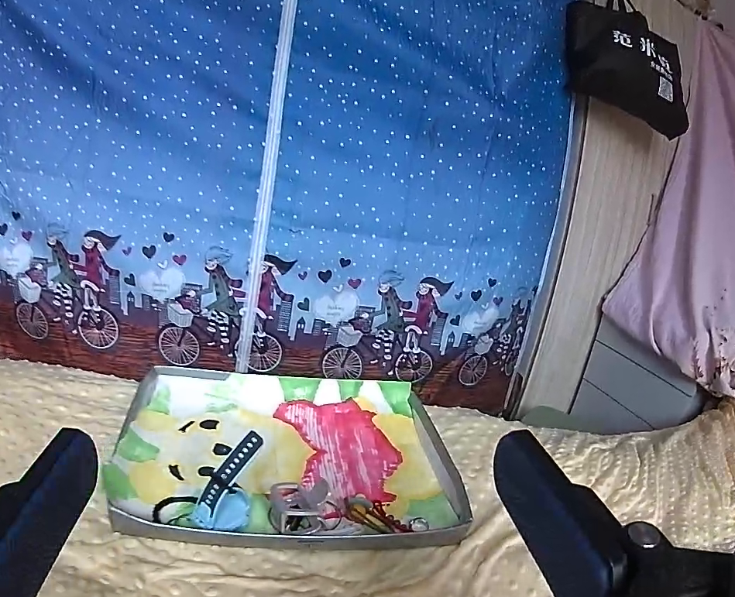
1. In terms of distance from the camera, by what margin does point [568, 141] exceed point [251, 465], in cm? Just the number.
70.4
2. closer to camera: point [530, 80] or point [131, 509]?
point [131, 509]
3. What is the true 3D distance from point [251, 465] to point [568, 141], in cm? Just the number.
115.8
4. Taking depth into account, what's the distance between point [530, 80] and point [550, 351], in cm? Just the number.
77.6
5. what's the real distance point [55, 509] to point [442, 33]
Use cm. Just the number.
113.8
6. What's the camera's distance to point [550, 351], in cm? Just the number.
137.9
